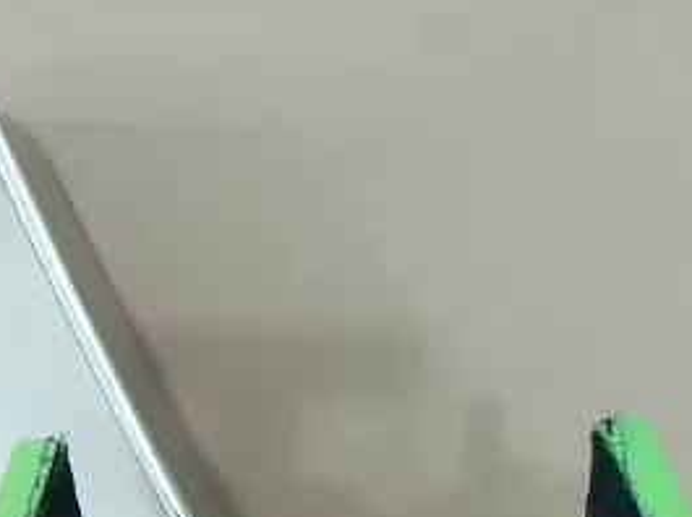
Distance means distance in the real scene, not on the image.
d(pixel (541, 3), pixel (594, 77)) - 1 inch
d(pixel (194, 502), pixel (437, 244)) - 4 inches
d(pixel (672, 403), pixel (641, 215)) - 2 inches
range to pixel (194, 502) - 10 inches
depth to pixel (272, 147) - 10 inches
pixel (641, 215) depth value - 10 inches
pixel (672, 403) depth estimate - 10 inches
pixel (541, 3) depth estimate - 10 inches
